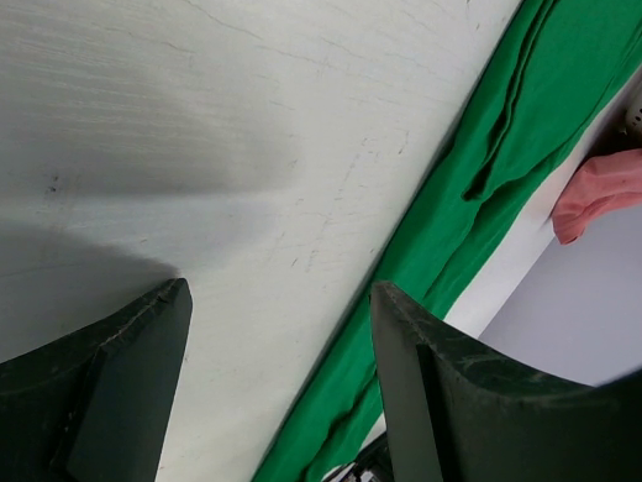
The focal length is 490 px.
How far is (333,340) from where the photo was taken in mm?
295

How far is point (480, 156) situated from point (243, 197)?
0.147 m

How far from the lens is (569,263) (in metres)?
0.857

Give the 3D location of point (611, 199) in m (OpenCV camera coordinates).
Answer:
(0.364, -0.052, 0.624)

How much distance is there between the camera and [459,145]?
231 millimetres

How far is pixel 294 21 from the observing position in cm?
11.8

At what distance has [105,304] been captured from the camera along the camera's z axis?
0.130m

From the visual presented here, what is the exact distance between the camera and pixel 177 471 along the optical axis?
0.241 m

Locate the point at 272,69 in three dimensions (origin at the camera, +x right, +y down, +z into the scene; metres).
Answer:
(-0.012, -0.043, 0.122)

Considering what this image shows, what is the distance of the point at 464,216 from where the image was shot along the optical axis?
29.9cm

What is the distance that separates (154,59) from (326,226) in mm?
111

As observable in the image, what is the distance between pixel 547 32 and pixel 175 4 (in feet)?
0.600

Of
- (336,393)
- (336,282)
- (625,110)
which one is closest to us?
(336,282)

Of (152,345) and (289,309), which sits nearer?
(152,345)

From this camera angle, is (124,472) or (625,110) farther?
(625,110)

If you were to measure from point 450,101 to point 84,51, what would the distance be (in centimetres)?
16.1

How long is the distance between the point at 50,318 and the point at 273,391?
6.78 inches

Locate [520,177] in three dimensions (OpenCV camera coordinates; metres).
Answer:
(0.120, -0.038, 0.298)

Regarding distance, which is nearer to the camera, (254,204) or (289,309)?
(254,204)

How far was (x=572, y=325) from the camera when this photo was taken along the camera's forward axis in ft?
2.848

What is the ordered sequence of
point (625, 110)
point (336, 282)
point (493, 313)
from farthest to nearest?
point (493, 313) > point (625, 110) > point (336, 282)

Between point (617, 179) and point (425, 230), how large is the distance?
1.378 ft

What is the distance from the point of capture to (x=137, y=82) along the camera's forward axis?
9.7 cm
